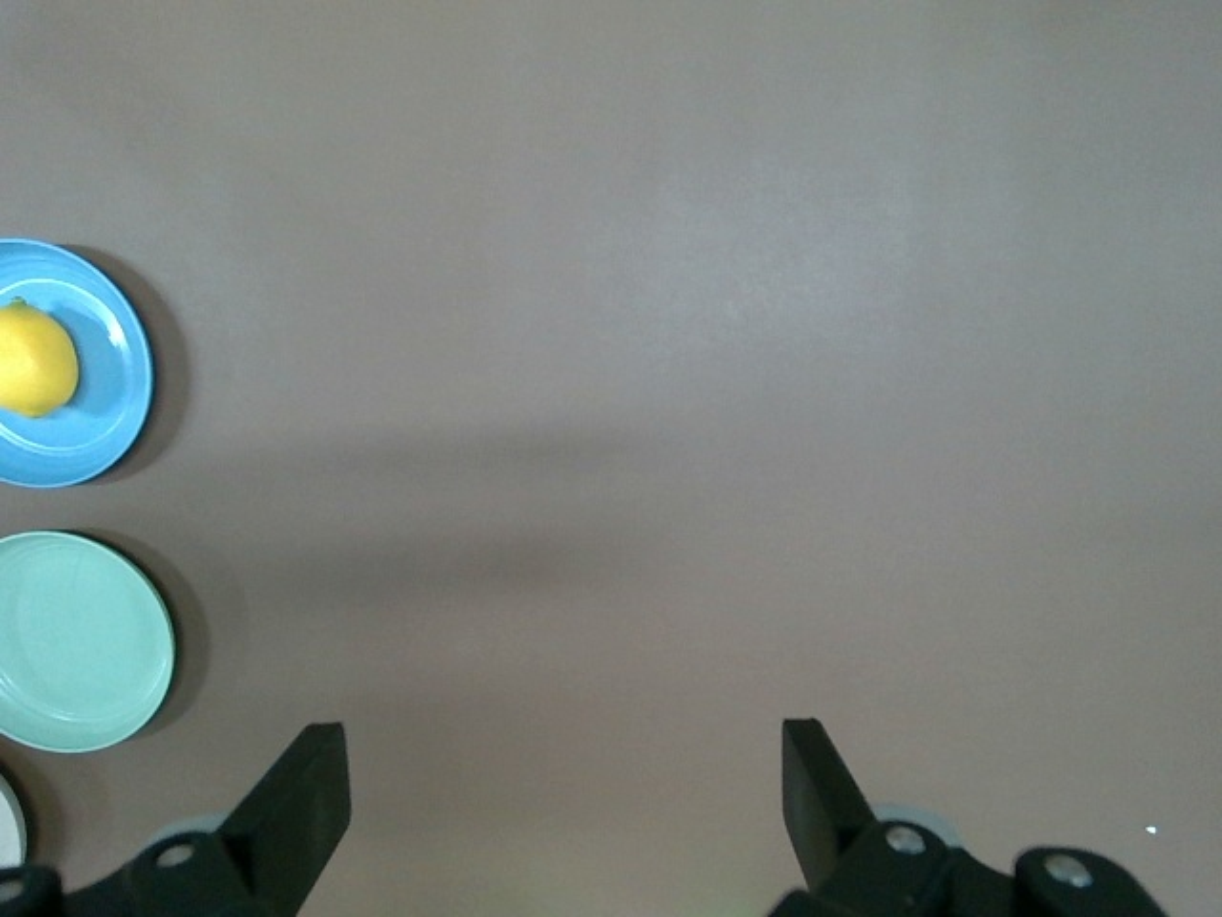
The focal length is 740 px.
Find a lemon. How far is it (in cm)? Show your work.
Location: (41, 373)
Opposite edges: (39, 310), (39, 415)
Size in the image = 415 - 310 = 105 px
Real size ≈ 8.1 cm
Depth = focal length · real size / size in the image = 740 · 8.1 / 105 = 57.1 cm
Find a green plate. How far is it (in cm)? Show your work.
Location: (86, 635)
Opposite edges: (86, 539), (86, 749)
Size in the image = 749 - 539 = 210 px
Real size ≈ 18.4 cm
Depth = focal length · real size / size in the image = 740 · 18.4 / 210 = 64.8 cm
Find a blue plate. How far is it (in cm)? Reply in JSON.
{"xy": [65, 447], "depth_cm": 60.3}
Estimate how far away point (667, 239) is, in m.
0.569
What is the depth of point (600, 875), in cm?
66.1
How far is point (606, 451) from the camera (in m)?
0.598
